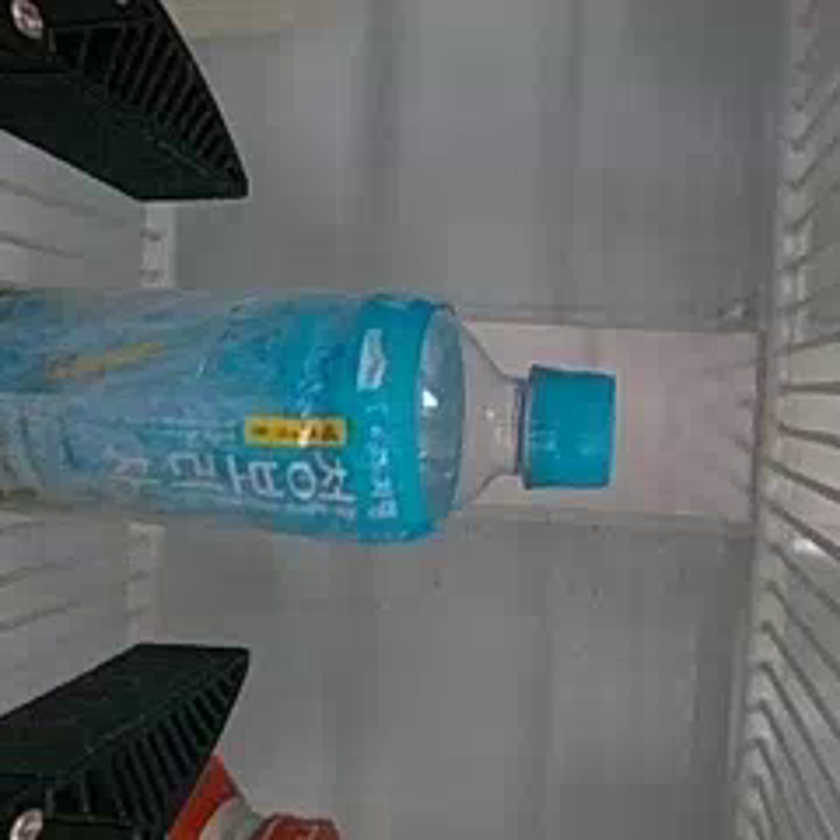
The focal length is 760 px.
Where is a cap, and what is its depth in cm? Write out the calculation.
Position in the image: (572, 397)
Endpoints: (570, 372), (570, 484)
Size in pixels = 484 - 372 = 112 px
Physical size: about 2.8 cm
Depth = focal length * physical size / size in pixels = 760 * 2.8 / 112 = 19.0 cm
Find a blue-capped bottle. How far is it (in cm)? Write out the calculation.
Position in the image: (302, 414)
Endpoints: (250, 522), (259, 298)
Size in pixels = sqrt((259 - 250)^2 + (522 - 298)^2) = 224 px
Physical size: about 5.4 cm
Depth = focal length * physical size / size in pixels = 760 * 5.4 / 224 = 18.3 cm
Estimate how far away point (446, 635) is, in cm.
35.9
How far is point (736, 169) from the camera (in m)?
0.34
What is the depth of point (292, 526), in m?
0.19
